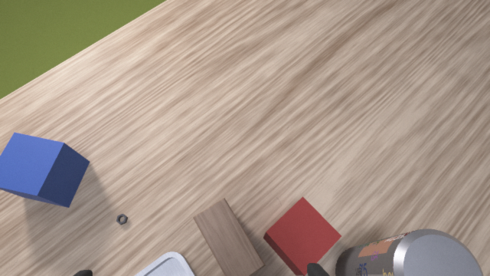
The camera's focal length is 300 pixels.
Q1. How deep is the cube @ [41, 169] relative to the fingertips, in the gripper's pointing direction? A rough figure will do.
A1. Around 18 cm to go.

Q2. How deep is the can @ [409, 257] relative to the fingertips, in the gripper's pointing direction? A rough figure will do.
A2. Around 5 cm to go.

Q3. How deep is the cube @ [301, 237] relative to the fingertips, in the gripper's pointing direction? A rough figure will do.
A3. Around 14 cm to go.

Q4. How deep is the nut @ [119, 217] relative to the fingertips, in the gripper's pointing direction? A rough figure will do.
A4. Around 20 cm to go.

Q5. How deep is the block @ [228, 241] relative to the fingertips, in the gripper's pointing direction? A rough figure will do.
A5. Around 15 cm to go.

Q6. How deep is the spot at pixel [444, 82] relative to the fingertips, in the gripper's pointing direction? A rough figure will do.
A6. Around 27 cm to go.

